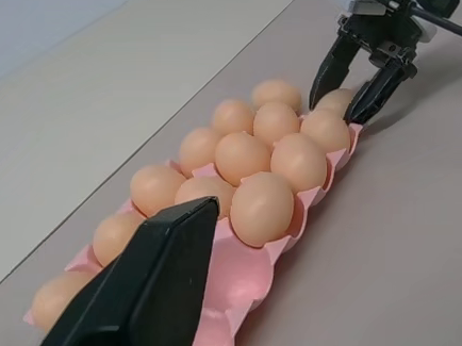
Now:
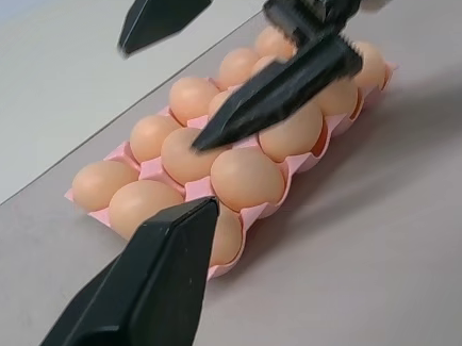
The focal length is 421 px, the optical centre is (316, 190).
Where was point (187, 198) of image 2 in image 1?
hidden
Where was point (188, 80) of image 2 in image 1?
[148, 170]
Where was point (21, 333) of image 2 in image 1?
out of view
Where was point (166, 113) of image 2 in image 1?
[128, 208]
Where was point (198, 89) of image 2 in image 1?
[159, 179]
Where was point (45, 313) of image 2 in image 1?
out of view
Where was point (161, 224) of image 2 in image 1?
on the gripper
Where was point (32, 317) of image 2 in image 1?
out of view
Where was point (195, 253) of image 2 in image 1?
on the gripper
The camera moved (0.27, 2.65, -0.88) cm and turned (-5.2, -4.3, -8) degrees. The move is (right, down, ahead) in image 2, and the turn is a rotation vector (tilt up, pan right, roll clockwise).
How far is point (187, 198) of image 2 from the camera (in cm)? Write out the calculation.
In image 1: hidden, so can't triangulate
Estimated depth ≈ 25.0 cm
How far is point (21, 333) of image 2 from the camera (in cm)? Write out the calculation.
In image 1: out of view, so can't triangulate
Estimated depth ≈ 23.2 cm
